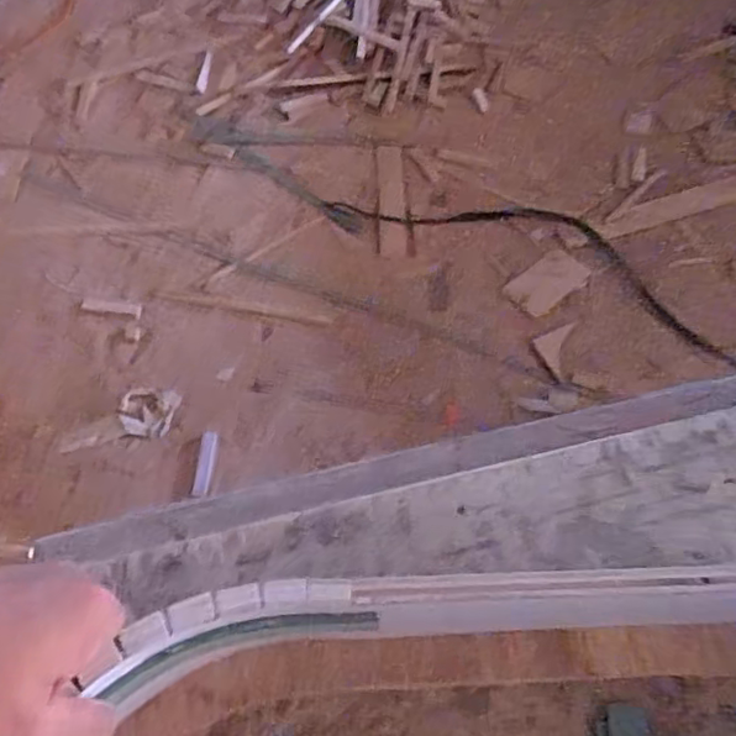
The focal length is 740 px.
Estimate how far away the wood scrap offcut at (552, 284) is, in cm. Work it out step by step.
Edges: (516, 305), (578, 259)
Real span ≈ 16.2 cm
Apparent span = sqrt((578 - 516)^2 + (305 - 259)^2) = 77 px
Distance = focal length * real span / apparent span = 740 * 16.2 / 77 = 155.7 cm
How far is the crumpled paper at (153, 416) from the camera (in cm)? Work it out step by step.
Edges: (116, 411), (177, 411)
Real span ≈ 11.7 cm
Apparent span = 177 - 116 = 61 px
Distance = focal length * real span / apparent span = 740 * 11.7 / 61 = 141.9 cm
